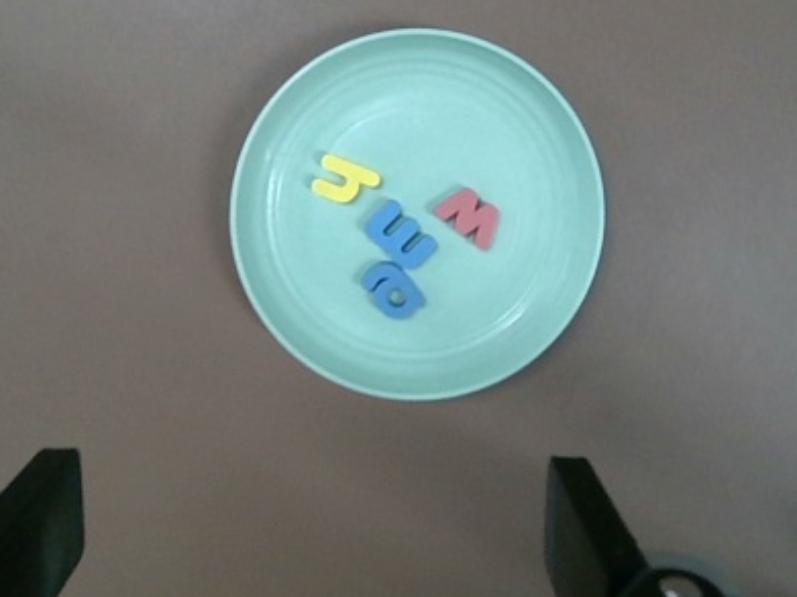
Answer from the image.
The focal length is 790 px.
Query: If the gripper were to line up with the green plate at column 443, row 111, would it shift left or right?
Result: Right.
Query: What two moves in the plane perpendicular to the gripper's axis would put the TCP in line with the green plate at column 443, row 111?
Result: It's 5.3 cm right and 8.5 cm up.
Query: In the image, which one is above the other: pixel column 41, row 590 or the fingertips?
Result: In the image, the fingertips are above pixel column 41, row 590.
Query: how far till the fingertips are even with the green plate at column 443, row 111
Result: I'd say 28.1 cm.
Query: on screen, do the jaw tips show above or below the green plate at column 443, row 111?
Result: The jaw tips appear below the green plate at column 443, row 111 in the picture.
